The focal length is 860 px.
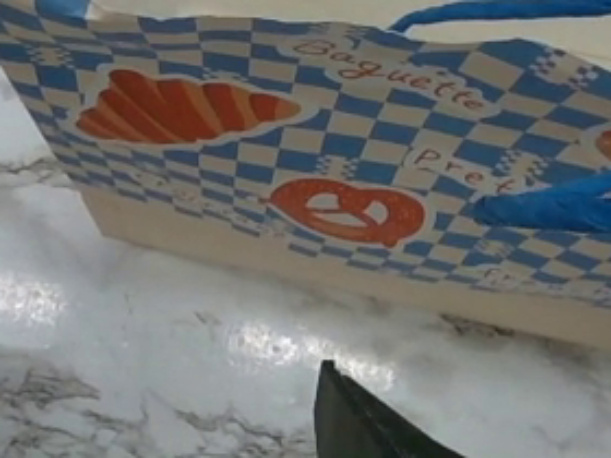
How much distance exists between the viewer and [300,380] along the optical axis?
0.435 metres

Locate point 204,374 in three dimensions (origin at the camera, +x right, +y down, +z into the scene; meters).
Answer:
(-0.052, 0.074, 0.430)

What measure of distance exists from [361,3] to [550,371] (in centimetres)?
21.2

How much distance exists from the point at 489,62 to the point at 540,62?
0.011 meters

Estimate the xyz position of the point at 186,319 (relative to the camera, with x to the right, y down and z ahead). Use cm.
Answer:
(-6.1, 4.6, 43.5)

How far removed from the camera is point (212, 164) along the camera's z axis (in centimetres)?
27.2

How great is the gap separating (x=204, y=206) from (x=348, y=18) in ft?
0.655

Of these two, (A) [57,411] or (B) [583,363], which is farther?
(B) [583,363]

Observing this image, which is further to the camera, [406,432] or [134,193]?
[134,193]

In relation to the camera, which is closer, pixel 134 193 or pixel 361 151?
pixel 361 151

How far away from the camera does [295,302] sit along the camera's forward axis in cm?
44.2

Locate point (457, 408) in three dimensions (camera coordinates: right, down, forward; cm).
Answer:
(7.5, 9.0, 44.0)

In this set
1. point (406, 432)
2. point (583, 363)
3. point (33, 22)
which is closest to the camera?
point (406, 432)

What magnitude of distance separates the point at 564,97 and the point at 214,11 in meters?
0.292

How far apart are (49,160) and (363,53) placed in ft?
0.919

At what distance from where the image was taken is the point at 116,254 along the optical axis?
0.439 metres

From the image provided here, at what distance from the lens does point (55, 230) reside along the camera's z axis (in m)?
0.438

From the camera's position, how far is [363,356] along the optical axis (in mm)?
440

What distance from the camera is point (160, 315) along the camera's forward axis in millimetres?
434

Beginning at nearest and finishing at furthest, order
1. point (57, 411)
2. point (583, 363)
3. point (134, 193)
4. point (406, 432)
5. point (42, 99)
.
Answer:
point (406, 432) → point (42, 99) → point (134, 193) → point (57, 411) → point (583, 363)

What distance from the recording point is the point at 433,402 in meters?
0.439

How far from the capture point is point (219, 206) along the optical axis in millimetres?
318

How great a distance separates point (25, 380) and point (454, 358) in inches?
8.60
